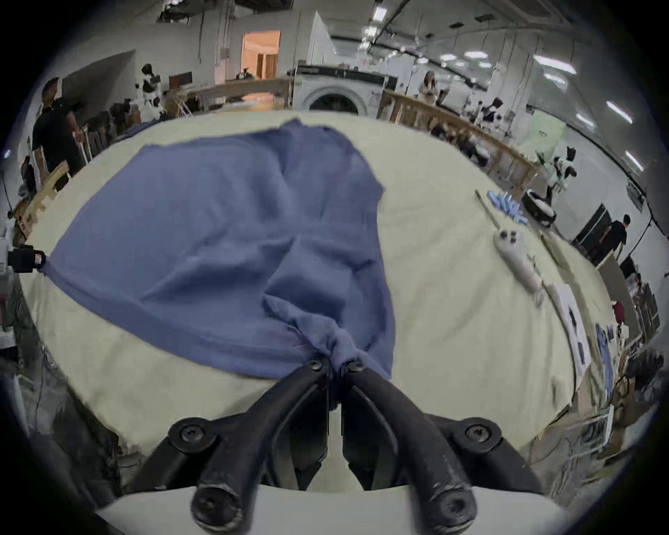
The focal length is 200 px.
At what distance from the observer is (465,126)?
3.240 feet

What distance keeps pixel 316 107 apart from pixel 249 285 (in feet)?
4.692

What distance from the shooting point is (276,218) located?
0.219m

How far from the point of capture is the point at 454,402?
122 mm

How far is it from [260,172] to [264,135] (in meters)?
0.143

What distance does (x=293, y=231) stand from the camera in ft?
0.684

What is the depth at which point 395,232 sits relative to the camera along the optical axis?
0.778ft

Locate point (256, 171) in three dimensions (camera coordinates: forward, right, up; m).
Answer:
(0.273, -0.123, 0.151)

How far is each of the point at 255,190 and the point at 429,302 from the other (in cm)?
25.8

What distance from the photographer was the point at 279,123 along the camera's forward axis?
51.5 cm

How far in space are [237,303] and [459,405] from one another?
0.213m

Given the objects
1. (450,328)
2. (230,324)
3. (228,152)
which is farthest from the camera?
(228,152)

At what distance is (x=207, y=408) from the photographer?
0.098 metres

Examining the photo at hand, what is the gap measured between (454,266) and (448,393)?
0.150m

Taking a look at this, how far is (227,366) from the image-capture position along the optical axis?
0.106 meters

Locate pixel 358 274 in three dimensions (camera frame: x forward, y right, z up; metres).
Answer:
(0.191, 0.023, -0.006)

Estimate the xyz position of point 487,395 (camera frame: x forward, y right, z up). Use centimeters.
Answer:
(12.5, 14.6, -12.2)

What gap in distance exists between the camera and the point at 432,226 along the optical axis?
260 millimetres

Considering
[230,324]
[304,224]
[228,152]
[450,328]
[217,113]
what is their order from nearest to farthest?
[230,324] → [450,328] → [304,224] → [228,152] → [217,113]

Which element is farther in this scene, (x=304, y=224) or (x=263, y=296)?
(x=304, y=224)

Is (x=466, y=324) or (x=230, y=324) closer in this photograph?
(x=230, y=324)

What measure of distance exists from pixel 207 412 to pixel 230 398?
0.022m

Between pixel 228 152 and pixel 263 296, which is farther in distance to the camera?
pixel 228 152
